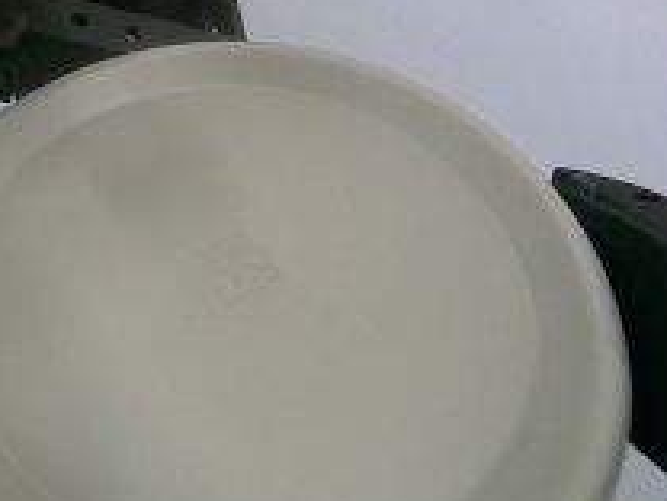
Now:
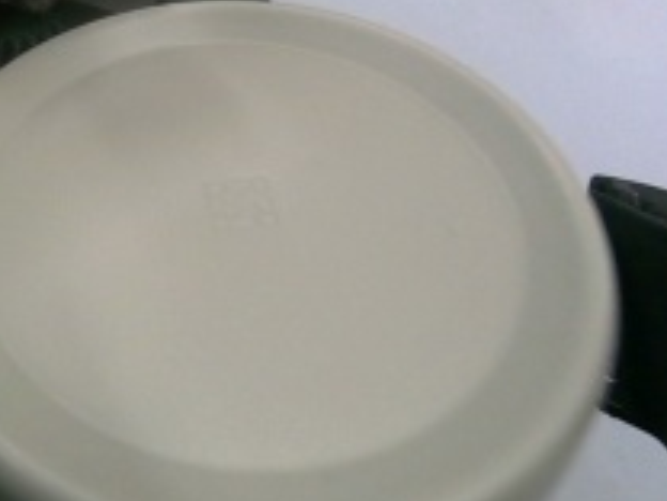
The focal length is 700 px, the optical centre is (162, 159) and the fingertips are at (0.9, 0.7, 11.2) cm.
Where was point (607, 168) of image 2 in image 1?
[572, 152]
